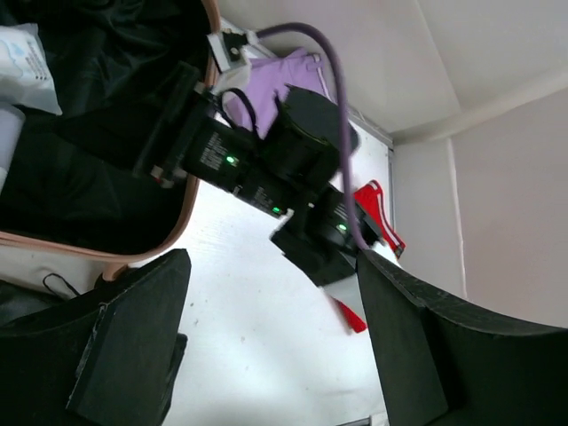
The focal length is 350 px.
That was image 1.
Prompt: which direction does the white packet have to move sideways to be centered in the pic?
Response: right

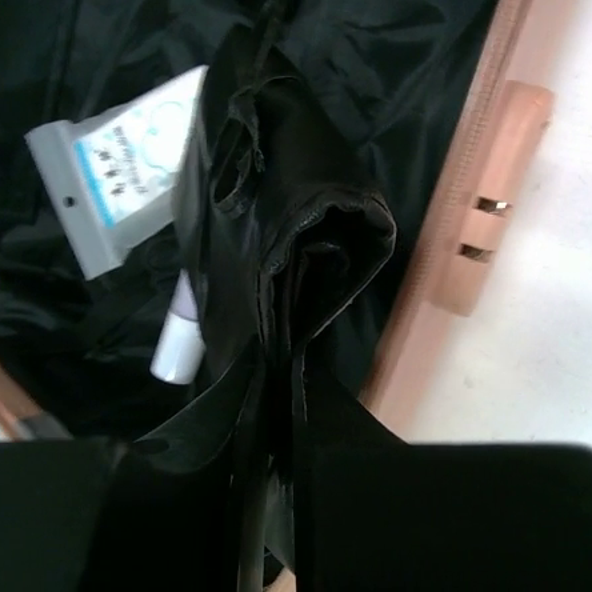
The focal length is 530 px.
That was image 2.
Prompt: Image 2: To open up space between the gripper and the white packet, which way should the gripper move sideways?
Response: right

